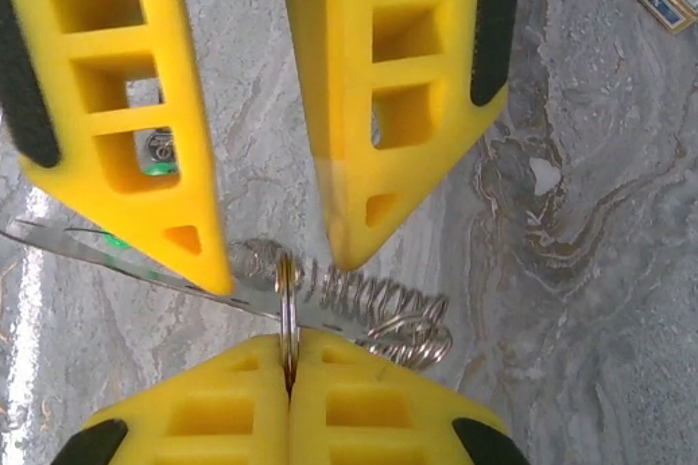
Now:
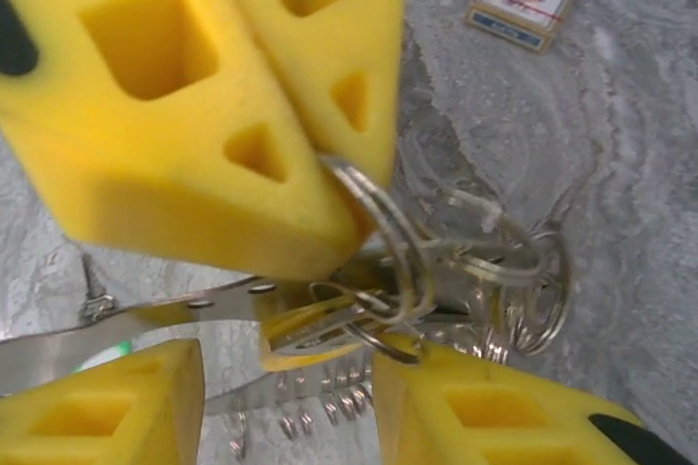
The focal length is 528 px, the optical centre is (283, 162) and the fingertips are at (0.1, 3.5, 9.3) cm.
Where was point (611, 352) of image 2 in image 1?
[599, 337]
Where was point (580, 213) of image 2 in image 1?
[631, 208]
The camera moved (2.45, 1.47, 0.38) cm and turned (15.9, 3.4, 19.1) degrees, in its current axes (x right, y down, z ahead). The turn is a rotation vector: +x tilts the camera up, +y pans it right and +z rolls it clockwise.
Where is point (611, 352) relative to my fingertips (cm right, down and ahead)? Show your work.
In image 1: (599, 337)
Lens distortion: small
With the camera's turn undone = (599, 337) rotated by (-15.9, -3.4, -19.1) degrees = (657, 382)
Parallax in x = 657 - 611 = 46 px
Pixels from centre = 657 - 283 = 374 px
Depth = (focal length * move right - pixels from centre * move ahead) / parallax = (528 * 2.45 - 374 * 0.38) / 46 = (1293.6 - 142.12) / 46 = 1151.48 / 46 = 25.0 cm
Right of the camera: about 15.7 cm
Down from the camera: about 9.1 cm
From the fingertips = (right, down, depth) - fingertips = (15.7, 9.1, 25.0) - (0.1, 3.5, 9.3) = (15.6, 5.6, 15.7) cm
Between the fingers? no
